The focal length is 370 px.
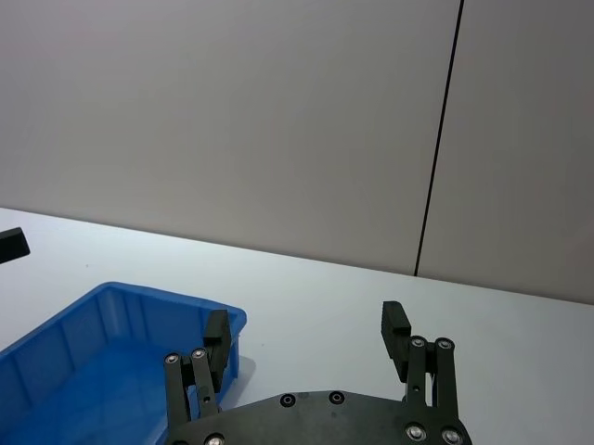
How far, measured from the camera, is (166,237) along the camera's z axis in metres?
0.671

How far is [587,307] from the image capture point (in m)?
0.509

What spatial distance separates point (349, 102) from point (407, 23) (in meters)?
0.119

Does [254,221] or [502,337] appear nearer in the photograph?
[502,337]

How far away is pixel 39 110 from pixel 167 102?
0.274 meters

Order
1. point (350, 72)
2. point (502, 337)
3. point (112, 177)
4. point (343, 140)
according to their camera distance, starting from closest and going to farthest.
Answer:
1. point (502, 337)
2. point (350, 72)
3. point (343, 140)
4. point (112, 177)

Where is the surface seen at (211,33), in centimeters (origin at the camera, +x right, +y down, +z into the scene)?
(-12.3, -27.7, 53.1)

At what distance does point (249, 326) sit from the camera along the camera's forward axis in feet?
1.496

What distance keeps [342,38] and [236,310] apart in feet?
1.228

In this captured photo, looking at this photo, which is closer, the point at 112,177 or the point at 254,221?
the point at 254,221

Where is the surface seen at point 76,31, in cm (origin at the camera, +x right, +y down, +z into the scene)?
(-35.5, -31.1, 58.8)

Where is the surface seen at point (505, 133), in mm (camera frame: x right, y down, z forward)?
(271, -116, 467)

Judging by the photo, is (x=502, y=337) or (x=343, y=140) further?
(x=343, y=140)

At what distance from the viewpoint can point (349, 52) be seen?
488 mm

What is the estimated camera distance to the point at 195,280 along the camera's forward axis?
1.803 feet

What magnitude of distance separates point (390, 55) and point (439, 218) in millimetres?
238

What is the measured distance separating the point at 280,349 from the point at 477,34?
1.452ft

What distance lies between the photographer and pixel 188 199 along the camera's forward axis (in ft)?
2.132

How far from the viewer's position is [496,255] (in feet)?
1.744

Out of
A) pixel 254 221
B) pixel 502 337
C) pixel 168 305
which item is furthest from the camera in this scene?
pixel 254 221

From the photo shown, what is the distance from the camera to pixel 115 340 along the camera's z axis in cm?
41.7

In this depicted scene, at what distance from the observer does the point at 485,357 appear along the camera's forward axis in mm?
416

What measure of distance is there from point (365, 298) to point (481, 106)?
0.974ft
